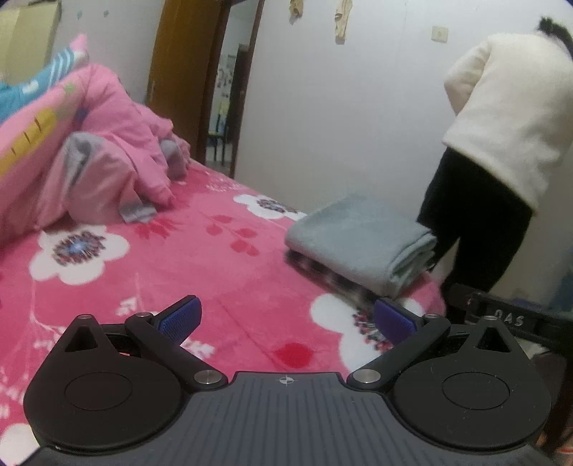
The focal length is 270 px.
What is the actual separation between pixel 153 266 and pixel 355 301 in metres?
0.379

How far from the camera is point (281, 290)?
1.530ft

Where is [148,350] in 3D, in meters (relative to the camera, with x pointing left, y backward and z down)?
(0.043, -0.069, 0.036)

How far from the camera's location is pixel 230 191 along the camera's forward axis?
909mm

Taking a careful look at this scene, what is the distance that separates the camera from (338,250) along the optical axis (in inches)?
18.01

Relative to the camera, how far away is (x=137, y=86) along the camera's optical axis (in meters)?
1.829

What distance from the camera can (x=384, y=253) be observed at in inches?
16.65

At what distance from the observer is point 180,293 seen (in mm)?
413

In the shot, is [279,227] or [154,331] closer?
[154,331]

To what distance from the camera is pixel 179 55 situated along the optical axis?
194.4 cm

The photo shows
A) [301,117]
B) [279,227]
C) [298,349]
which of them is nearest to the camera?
[298,349]

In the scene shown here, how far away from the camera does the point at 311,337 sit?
36.7cm

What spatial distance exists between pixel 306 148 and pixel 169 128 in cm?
103.4

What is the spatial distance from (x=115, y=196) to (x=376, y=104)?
1304mm

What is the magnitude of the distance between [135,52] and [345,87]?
1.880 metres

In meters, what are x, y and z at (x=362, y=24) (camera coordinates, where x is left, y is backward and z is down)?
(-0.440, -1.164, -1.233)

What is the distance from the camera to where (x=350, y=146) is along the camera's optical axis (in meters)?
1.443

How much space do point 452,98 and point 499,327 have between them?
34.61 inches

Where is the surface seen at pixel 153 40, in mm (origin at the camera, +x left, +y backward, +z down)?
(1202, -1696, -1737)

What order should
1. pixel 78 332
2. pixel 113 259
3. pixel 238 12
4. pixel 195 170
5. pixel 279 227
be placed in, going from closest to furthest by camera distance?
1. pixel 78 332
2. pixel 113 259
3. pixel 279 227
4. pixel 195 170
5. pixel 238 12

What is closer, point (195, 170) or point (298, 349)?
point (298, 349)

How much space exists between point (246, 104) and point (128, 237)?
1.869 metres

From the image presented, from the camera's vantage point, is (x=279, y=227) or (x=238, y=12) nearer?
(x=279, y=227)
